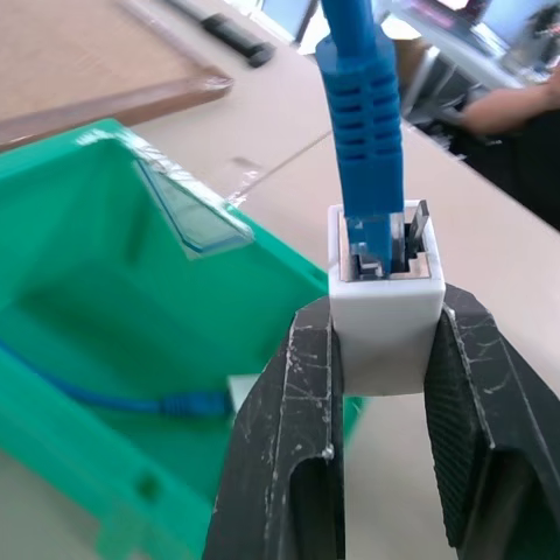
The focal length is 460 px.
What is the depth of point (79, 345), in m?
0.217
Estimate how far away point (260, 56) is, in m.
0.527
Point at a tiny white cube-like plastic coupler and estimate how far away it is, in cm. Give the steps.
Location: (386, 317)
Endpoints: (330, 300), (442, 300)
Size in pixels = 442 - 330 = 112 px
Physical size ≈ 1.8 cm
Depth = focal length × physical size / size in pixels = 460 × 1.8 / 112 = 7.4 cm
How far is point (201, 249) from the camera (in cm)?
22.0
